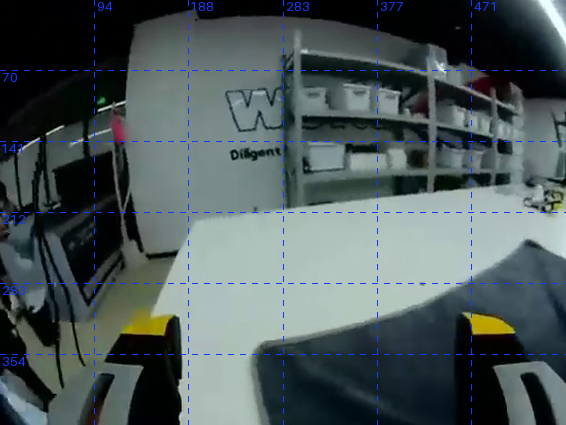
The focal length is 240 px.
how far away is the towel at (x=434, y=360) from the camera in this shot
about 20 centimeters

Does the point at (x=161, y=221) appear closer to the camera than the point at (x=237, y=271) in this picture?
no

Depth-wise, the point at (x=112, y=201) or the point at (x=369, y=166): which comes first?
the point at (x=112, y=201)

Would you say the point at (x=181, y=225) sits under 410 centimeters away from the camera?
yes

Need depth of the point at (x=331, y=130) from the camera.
about 278 centimeters

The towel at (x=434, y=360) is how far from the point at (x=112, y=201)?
about 269 centimeters

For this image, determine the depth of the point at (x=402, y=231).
about 60 centimeters

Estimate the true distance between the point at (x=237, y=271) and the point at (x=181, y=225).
about 243 centimeters

